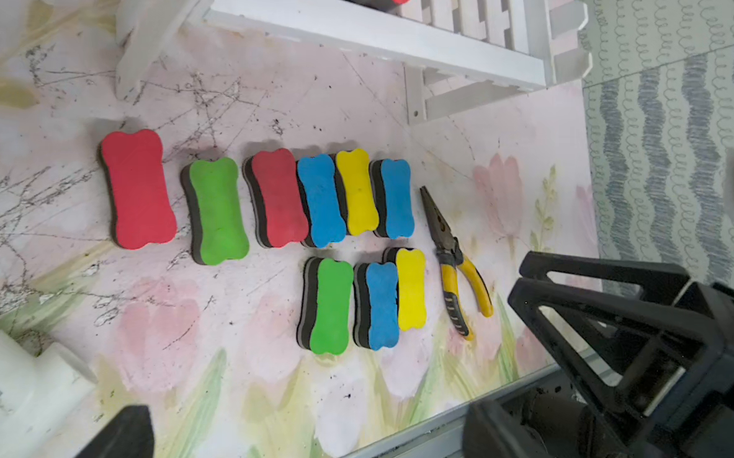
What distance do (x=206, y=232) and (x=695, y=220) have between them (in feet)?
2.382

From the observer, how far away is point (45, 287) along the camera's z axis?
23.2 cm

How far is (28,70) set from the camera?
0.224m

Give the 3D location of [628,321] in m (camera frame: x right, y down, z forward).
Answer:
(0.119, 0.039, 0.217)

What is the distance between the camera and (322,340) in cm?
34.3

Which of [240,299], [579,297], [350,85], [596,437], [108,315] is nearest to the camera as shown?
[579,297]

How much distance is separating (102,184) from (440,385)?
0.373 meters

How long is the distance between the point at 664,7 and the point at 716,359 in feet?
2.316

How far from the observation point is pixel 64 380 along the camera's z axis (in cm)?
21.0

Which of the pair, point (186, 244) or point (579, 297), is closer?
point (579, 297)

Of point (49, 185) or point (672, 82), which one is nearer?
point (49, 185)

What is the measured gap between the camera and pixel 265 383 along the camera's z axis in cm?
33.1

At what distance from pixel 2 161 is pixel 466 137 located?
0.448 metres

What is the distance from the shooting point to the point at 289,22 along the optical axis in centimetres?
18.5

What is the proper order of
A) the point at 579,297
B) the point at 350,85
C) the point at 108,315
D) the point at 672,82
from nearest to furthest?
the point at 579,297 < the point at 108,315 < the point at 350,85 < the point at 672,82

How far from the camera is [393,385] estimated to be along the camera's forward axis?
0.422m

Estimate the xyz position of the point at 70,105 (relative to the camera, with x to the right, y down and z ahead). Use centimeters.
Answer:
(-19.1, -7.4, 23.9)

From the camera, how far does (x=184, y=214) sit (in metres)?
0.288

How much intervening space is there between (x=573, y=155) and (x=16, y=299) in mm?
711

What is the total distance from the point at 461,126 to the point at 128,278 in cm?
39.2

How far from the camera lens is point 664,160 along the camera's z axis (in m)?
0.720

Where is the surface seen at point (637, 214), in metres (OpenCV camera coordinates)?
(0.433, -0.027, 0.752)
